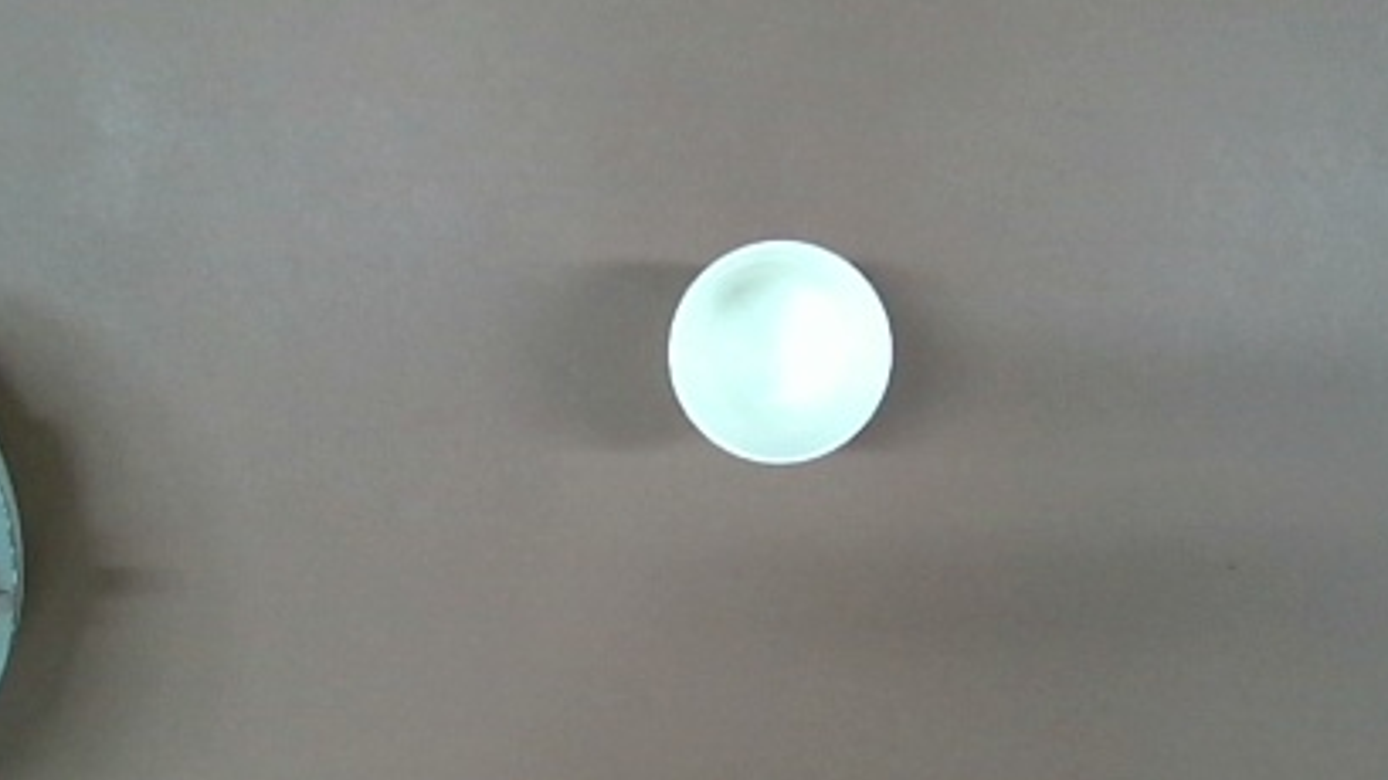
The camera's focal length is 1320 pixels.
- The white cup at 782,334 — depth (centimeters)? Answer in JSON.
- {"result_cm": 47.3}
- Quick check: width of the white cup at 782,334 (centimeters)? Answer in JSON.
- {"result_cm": 7.8}
